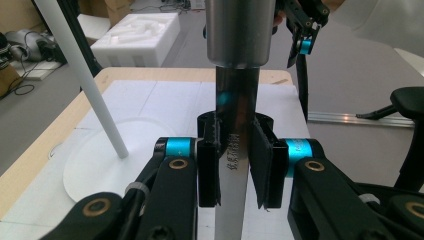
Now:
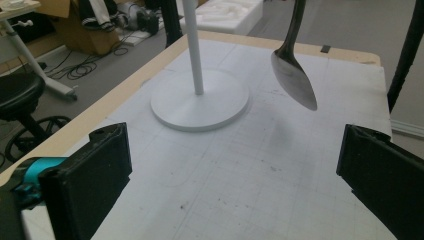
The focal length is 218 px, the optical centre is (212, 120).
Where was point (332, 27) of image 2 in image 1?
hidden
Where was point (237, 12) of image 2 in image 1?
[154, 29]
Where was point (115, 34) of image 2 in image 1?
[11, 70]
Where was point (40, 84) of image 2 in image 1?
out of view
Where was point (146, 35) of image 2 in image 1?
[55, 65]
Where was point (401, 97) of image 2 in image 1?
[312, 90]
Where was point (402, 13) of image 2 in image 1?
hidden
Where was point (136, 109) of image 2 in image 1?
[45, 195]
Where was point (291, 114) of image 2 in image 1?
hidden
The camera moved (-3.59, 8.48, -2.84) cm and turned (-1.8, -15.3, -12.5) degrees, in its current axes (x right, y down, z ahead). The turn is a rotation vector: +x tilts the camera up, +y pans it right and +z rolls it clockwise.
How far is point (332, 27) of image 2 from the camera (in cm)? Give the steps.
Same point in image 1: hidden, so can't triangulate
Depth ≈ 216.9 cm
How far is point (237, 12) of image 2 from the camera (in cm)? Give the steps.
Same point in image 1: (154, 29)
Lens distortion: small
Without the rotation = (154, 29) rotated by (1.8, 15.3, 12.5) degrees = (234, 19)
Disparity in y = 19 − 12 = 7 px, too small to triangulate
Depth ≈ 208.2 cm
